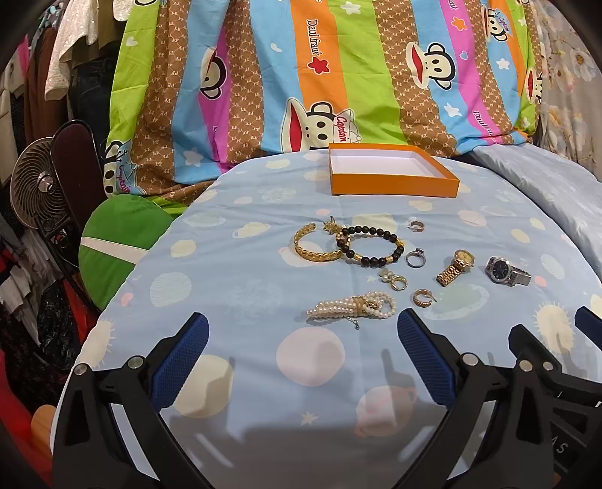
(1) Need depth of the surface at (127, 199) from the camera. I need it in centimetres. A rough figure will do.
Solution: 42 centimetres
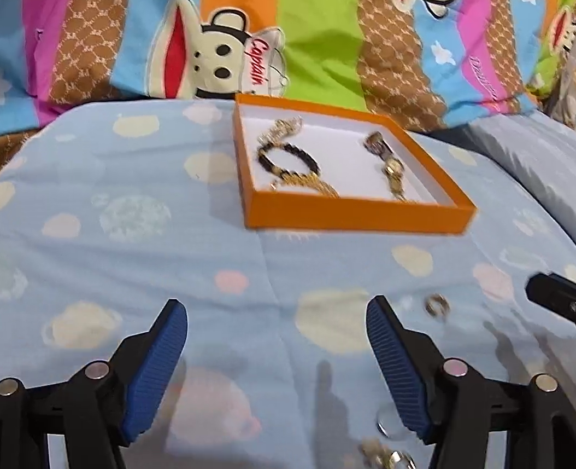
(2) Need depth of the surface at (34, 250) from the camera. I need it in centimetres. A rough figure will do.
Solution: 18 centimetres
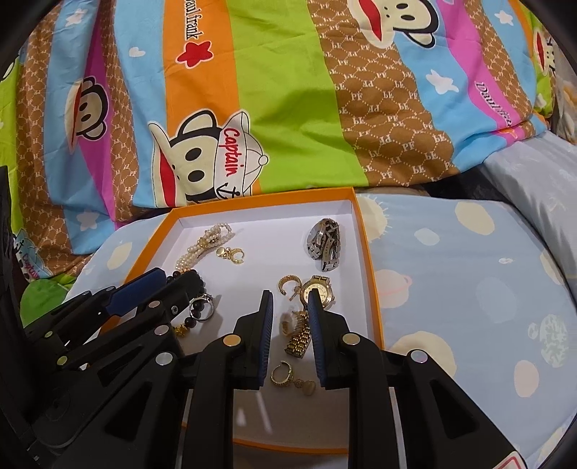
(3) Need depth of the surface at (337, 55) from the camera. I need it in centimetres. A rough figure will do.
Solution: 26 centimetres
